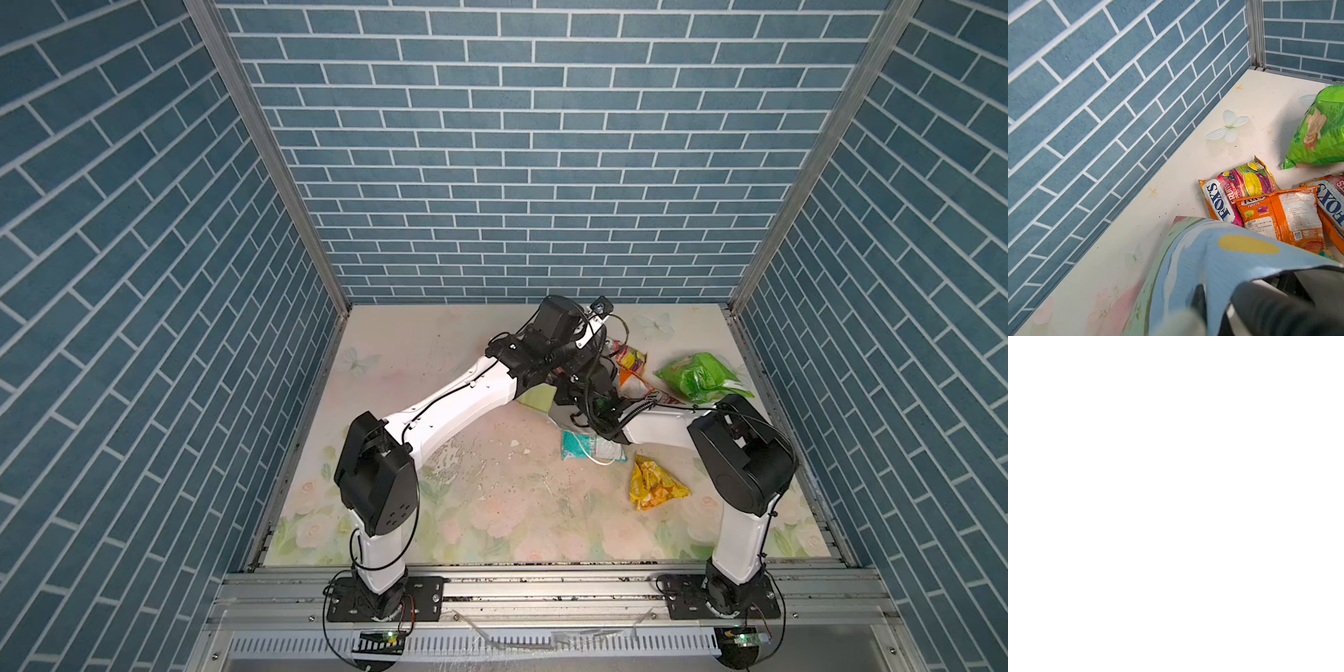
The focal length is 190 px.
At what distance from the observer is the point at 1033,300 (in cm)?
47.9

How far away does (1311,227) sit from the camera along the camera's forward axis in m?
0.243

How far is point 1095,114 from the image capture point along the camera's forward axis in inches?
15.72

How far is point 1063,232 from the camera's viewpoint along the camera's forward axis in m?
0.456

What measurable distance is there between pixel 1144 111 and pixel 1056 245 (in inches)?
13.46

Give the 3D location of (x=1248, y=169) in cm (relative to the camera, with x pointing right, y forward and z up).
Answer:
(14.5, 35.8, -0.5)

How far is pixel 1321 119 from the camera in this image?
0.279m

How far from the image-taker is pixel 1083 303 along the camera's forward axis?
0.412 m

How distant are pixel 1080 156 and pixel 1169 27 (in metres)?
0.307

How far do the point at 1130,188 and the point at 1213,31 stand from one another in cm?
42.7

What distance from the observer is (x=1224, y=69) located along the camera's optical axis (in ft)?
1.839

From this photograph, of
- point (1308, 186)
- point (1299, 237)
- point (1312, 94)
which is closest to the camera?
point (1299, 237)

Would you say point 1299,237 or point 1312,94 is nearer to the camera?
point 1299,237

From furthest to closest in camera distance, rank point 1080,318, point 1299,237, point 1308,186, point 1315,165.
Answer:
point 1080,318 > point 1315,165 > point 1308,186 > point 1299,237

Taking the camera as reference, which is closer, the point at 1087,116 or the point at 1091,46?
the point at 1091,46

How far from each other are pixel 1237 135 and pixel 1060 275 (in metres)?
0.547

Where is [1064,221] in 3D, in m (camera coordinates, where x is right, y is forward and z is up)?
(-0.237, 0.447, -0.111)

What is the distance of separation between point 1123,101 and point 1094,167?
14.4 centimetres

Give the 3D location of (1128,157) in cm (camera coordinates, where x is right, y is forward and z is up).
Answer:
(-10.9, 47.9, 2.1)

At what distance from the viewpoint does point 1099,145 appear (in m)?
0.425

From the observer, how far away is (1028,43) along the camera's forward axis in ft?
1.030

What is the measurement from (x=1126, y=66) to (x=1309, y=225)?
0.416m

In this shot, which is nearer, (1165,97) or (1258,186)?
(1258,186)
